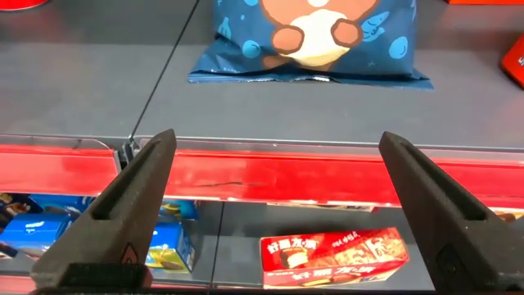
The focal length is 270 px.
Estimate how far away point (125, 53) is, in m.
0.28
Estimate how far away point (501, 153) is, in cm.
18.2
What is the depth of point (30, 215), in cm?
47.8
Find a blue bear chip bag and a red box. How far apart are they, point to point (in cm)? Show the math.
Blue bear chip bag: pixel (341, 41), depth ≈ 20.4 cm
Red box: pixel (350, 257), depth ≈ 44.6 cm
Offset in the image plane ≈ 28.1 cm
Depth offset = 44.6 - 20.4 = 24.2 cm
Total distance = sqrt(offset in the image plane^2 + depth offset^2) = sqrt(28.1^2 + 24.2^2) = 37.1 cm
